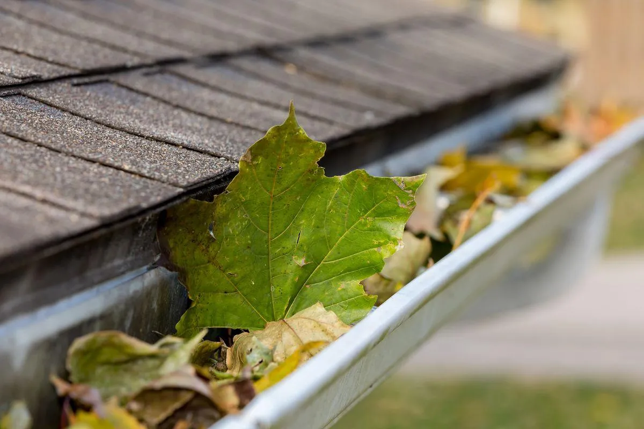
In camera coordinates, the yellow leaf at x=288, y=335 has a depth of 55.3 cm.
